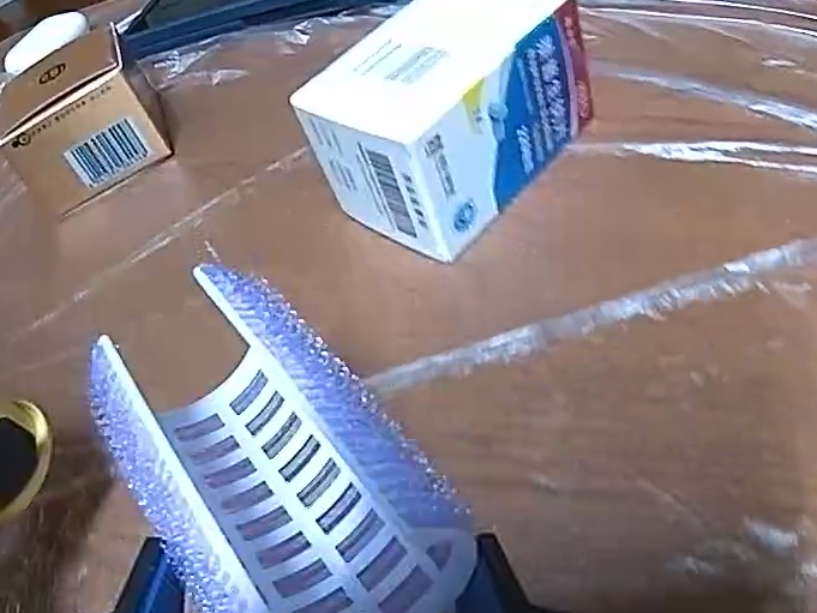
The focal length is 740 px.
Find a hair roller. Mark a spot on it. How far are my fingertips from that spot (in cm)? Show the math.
Where the fingertips would meet: at (328, 588), depth ~ 12.9 cm
Hair roller: at (276, 490), depth ~ 11.3 cm
Forward = object depth - fingertip depth = 11.3 - 12.9 = -1.6 cm
Right of the fingertips ~ -0.8 cm
Down from the fingertips ~ -2.0 cm
Straight-line distance = sqrt(forward**2 + right**2 + down**2) = sqrt((-1.6)**2 + (-0.8)**2 + (-2.0)**2) = 2.7 cm
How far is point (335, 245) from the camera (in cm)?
21.8
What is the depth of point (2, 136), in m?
0.251
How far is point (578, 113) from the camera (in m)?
0.205
